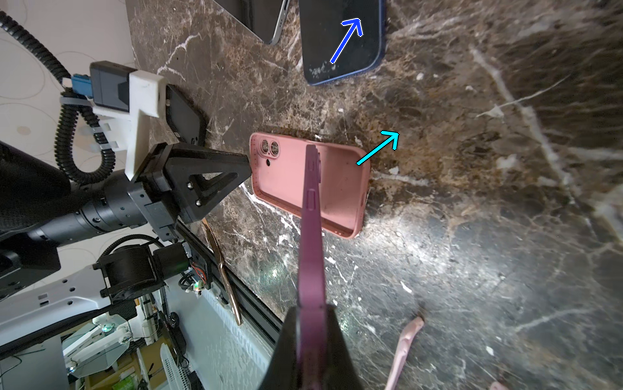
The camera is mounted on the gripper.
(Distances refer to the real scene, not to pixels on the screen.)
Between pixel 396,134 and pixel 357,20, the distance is 8 cm.
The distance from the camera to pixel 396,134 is 15 cm.
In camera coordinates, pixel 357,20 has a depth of 15 cm.
